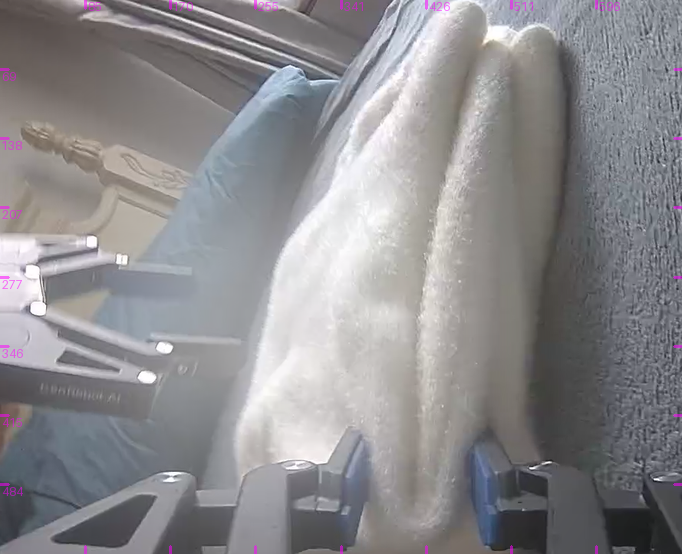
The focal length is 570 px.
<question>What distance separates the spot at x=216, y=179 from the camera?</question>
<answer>about 0.975 m</answer>
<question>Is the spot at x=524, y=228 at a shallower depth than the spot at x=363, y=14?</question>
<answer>yep</answer>
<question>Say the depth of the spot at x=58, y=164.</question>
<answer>about 1.594 m</answer>
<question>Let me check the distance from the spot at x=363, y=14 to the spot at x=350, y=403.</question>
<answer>about 1.735 m</answer>
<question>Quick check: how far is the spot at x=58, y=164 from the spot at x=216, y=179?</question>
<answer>about 0.926 m</answer>
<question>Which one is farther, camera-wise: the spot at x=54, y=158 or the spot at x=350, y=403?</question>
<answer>the spot at x=54, y=158</answer>
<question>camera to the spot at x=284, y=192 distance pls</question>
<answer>about 1.004 m</answer>
